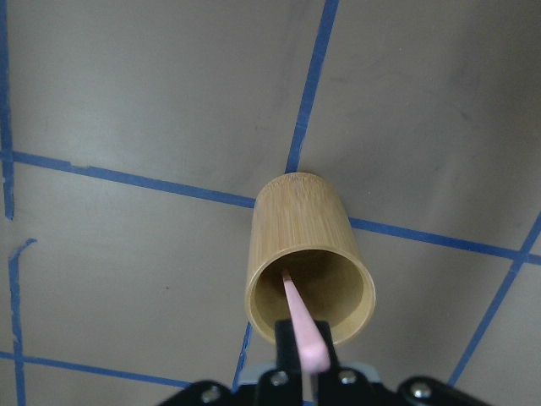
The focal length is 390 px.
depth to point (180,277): 38.9cm
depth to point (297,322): 15.4cm
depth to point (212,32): 29.8cm
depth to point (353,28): 29.6cm
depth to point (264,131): 32.9cm
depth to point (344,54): 30.4cm
